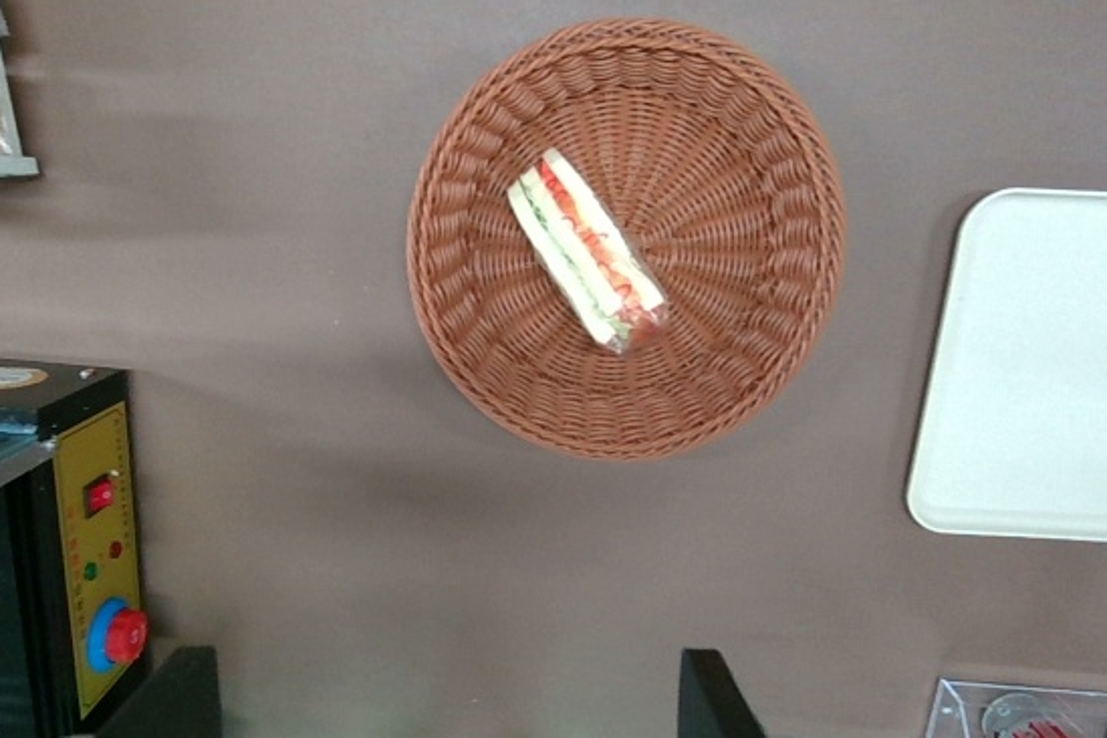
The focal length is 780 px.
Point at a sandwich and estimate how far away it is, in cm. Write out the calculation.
Location: (585, 249)
Edges: (550, 274), (618, 228)
Size in pixels = √((618 − 550)² + (274 − 228)²) = 82 px
Physical size ≈ 5.1 cm
Distance from the camera = focal length × physical size / size in pixels = 780 × 5.1 / 82 = 48.5 cm
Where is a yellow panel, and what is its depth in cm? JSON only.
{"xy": [85, 539], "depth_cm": 57.7}
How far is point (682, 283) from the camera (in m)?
0.57
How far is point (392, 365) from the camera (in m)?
0.61
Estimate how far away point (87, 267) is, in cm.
60.2
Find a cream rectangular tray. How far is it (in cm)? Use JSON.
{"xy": [1053, 359], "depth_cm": 58.5}
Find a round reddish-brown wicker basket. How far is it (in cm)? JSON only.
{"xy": [468, 317], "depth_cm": 57.5}
